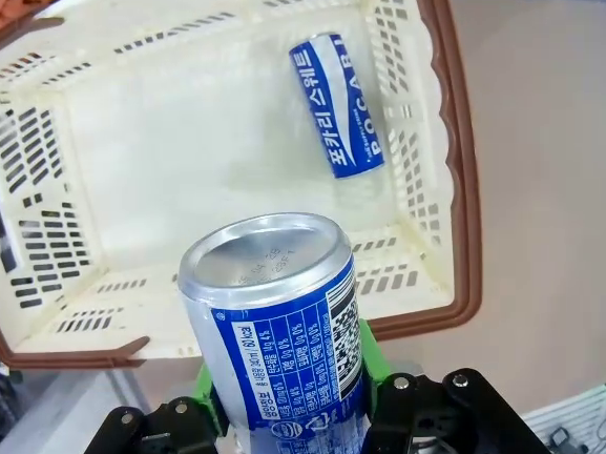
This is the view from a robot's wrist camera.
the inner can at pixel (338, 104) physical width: 2.0 in
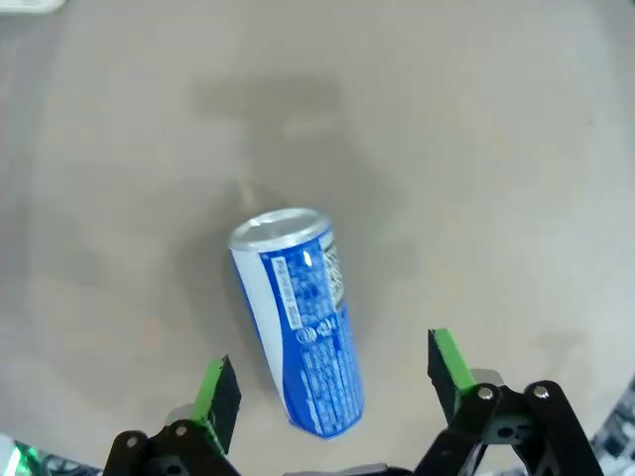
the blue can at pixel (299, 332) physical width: 1.9 in
